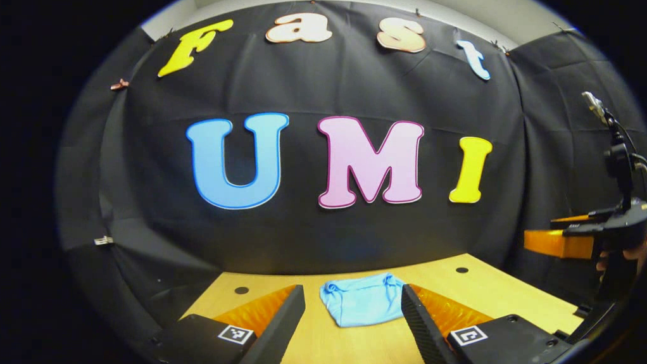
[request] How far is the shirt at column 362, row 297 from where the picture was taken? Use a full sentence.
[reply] From where the picture was taken, the shirt at column 362, row 297 is about 52.7 cm away.
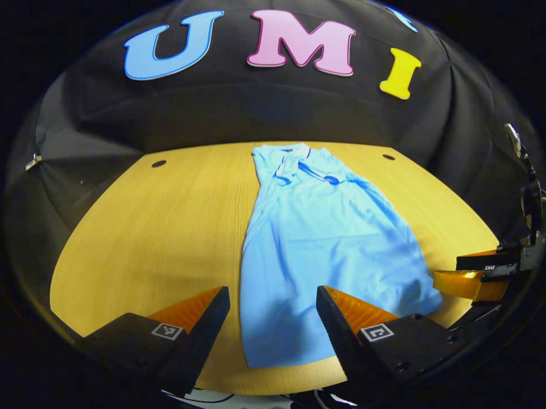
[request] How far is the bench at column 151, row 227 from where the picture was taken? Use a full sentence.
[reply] From where the picture was taken, the bench at column 151, row 227 is about 28.3 cm away.
